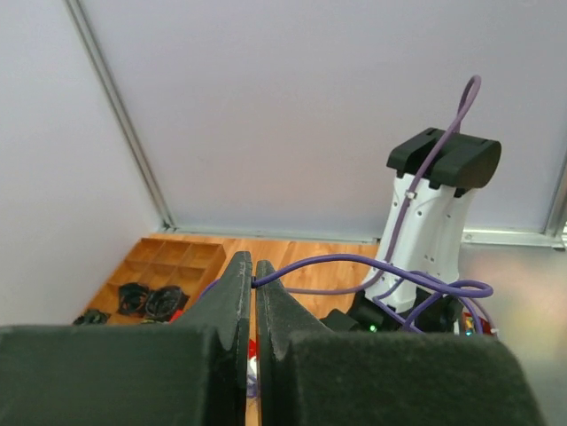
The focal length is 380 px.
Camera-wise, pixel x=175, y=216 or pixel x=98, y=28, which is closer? Pixel x=98, y=28.
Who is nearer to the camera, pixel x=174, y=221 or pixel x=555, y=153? Pixel x=555, y=153.
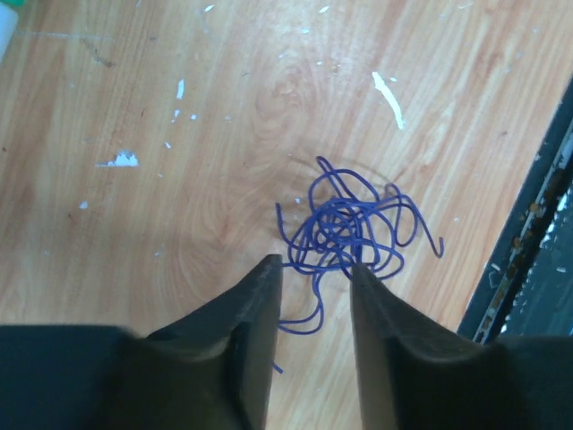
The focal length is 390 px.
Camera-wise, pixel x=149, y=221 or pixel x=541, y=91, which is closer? Pixel x=149, y=221.
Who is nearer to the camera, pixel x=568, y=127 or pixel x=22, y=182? Pixel x=22, y=182.
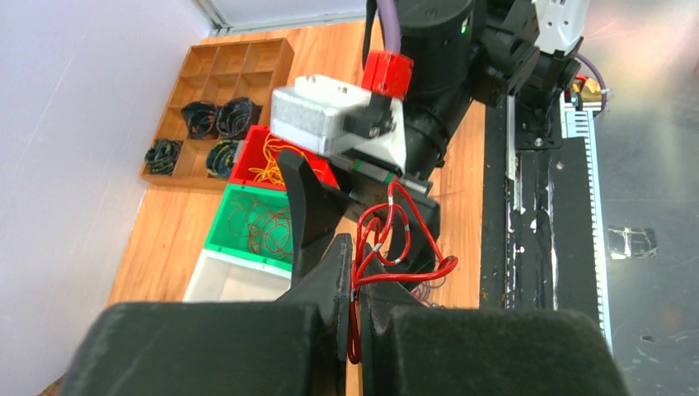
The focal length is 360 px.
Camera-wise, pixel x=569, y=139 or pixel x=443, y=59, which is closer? Pixel x=443, y=59.
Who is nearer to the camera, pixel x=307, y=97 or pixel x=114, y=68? Pixel x=307, y=97.
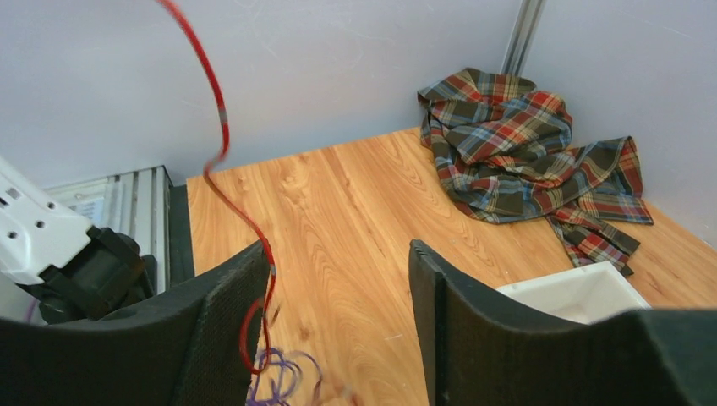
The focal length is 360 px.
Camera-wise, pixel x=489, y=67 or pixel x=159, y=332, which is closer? Pixel x=159, y=332.
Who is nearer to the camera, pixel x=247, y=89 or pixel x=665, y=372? Pixel x=665, y=372.
